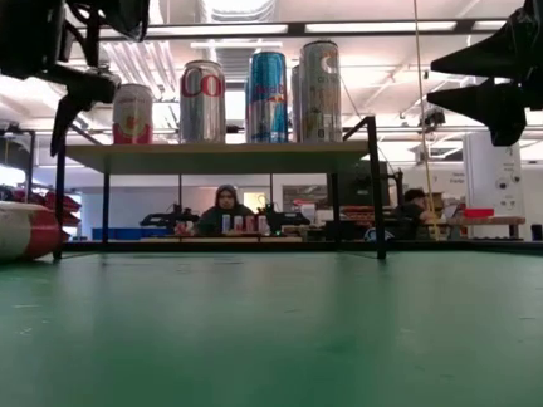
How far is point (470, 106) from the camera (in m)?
0.451
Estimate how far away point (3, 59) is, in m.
0.393
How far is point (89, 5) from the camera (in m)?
0.350
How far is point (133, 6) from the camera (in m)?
0.341
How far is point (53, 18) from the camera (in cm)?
36.5
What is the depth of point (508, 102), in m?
0.443
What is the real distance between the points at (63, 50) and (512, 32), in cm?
42.7
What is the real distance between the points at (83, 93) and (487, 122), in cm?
42.6
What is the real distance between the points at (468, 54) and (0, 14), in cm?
44.1
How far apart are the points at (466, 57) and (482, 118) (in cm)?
8.0
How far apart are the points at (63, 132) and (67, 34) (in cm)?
9.8
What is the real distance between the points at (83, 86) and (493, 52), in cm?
39.4
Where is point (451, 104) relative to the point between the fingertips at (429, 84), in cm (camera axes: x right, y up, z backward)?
2.9, -2.0, -0.7
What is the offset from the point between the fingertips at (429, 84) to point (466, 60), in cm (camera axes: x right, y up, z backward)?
1.5, 1.3, 4.3
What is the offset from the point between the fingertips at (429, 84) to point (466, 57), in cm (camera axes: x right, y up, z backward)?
1.6, 1.7, 4.1
